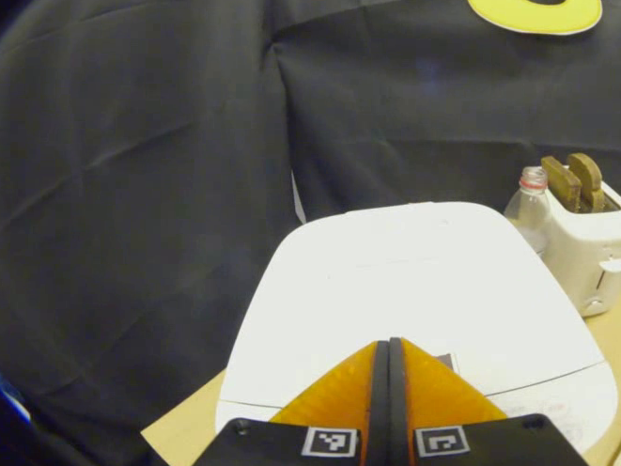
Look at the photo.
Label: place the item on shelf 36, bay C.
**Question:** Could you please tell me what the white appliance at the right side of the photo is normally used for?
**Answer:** Toasting bread

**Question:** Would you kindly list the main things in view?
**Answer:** Gripper, white rounded object, bottle, toaster, table, dark cloth

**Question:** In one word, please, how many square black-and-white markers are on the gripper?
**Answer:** Two

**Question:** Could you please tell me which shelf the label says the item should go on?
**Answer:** The label says the item should go on shelf 36.

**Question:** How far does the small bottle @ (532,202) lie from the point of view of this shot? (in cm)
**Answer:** 28.6 cm

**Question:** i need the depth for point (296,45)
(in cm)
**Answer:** 67.6 cm

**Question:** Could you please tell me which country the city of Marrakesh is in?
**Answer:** Marrakesh is in Morocco.

